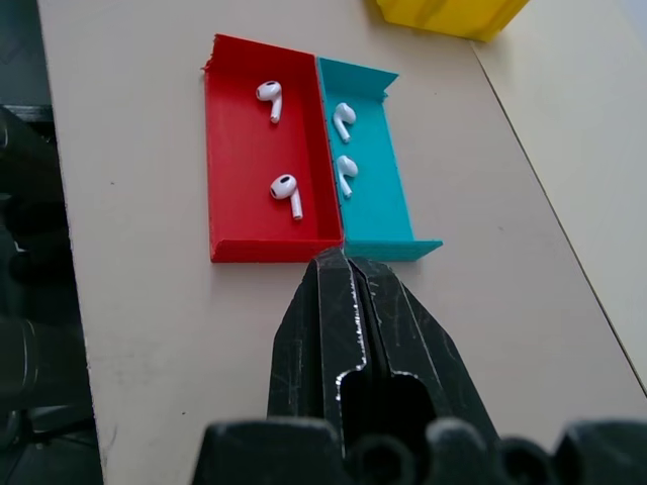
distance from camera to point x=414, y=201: 0.316 m.
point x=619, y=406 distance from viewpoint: 0.313 m.
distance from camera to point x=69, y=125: 0.242 m.
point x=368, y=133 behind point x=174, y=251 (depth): 0.089 m.
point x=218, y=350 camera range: 0.219 m.
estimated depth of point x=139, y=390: 0.199 m.
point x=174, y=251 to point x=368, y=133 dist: 0.179 m.
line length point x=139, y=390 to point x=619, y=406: 0.353 m.
